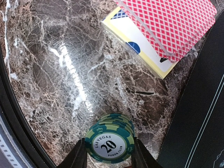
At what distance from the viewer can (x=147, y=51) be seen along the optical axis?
0.271ft

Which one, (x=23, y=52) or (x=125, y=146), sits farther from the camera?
(x=23, y=52)

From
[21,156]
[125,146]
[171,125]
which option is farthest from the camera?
[21,156]

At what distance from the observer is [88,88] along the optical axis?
0.111 m

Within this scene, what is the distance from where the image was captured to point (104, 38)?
103mm

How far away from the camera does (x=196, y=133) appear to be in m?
0.105

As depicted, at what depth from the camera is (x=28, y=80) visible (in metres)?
0.116

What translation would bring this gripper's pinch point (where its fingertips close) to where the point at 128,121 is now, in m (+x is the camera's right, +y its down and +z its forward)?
(0.018, -0.018, 0.012)

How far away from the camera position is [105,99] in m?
0.111

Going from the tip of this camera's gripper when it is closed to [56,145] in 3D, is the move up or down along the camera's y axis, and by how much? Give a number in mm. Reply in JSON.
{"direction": "down", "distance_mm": 23}

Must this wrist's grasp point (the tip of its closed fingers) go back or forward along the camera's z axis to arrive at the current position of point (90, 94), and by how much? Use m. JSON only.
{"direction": "forward", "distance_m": 0.018}

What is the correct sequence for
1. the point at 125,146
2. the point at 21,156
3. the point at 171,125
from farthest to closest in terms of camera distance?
1. the point at 21,156
2. the point at 171,125
3. the point at 125,146

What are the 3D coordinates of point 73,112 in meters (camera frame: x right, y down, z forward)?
(-0.035, 0.028, 0.116)

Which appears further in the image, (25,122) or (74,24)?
(25,122)

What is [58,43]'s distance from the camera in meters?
0.107

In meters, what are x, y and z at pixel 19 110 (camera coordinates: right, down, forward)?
(-0.115, 0.033, 0.123)

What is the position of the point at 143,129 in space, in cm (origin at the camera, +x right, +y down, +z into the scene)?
(3.5, 4.6, 11.2)

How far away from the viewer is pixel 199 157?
11.0cm

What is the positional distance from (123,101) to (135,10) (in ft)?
0.253

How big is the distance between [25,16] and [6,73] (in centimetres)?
7.8

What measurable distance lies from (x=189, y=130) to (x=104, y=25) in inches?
5.37

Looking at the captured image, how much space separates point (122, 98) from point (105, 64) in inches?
1.36

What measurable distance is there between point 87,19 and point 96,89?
0.068 metres

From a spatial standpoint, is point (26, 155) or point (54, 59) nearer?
point (54, 59)

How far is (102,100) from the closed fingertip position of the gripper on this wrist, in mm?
42

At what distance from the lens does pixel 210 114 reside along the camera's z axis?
0.330 feet

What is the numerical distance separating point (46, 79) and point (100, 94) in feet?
0.194
